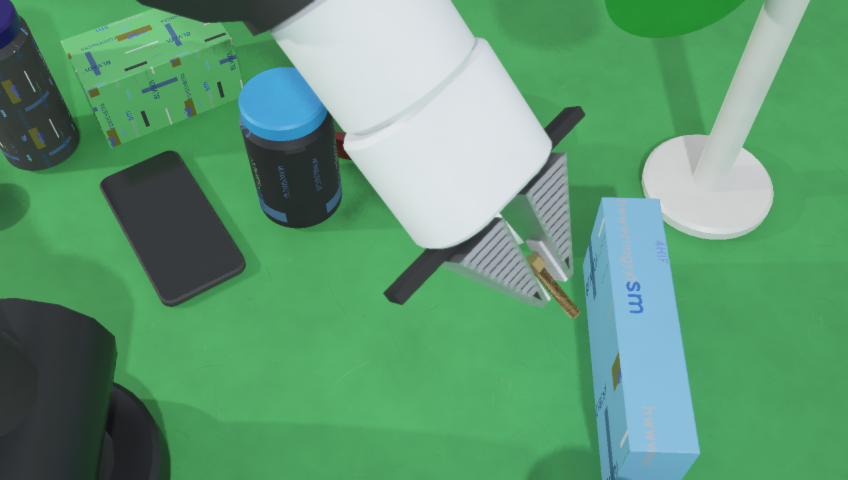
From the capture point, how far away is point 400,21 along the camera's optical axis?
31.7 cm

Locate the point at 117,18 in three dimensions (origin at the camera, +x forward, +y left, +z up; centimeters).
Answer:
(84.1, 30.4, 21.9)

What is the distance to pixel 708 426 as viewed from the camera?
59.5 centimetres

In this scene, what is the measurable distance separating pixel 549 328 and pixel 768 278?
0.595 ft

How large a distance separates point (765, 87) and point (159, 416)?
1.600ft

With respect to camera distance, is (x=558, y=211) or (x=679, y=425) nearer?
(x=558, y=211)

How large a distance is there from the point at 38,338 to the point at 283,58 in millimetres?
415

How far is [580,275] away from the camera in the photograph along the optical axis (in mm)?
667

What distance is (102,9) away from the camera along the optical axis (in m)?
0.848

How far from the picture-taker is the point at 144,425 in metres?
0.557

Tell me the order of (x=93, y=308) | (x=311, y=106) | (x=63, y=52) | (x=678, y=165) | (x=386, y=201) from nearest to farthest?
(x=386, y=201)
(x=311, y=106)
(x=93, y=308)
(x=678, y=165)
(x=63, y=52)

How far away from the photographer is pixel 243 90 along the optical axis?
0.614 meters

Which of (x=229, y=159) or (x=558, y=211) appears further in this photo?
(x=229, y=159)

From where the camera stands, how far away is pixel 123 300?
2.143ft

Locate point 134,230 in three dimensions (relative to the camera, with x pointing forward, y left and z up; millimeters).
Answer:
(681, 232, 8)

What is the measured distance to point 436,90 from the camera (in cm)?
33.0

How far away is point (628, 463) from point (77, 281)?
435mm

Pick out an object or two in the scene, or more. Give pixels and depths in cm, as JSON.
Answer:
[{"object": "box", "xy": [153, 71], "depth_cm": 70.6}, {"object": "phone", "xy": [172, 228], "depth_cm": 68.3}]
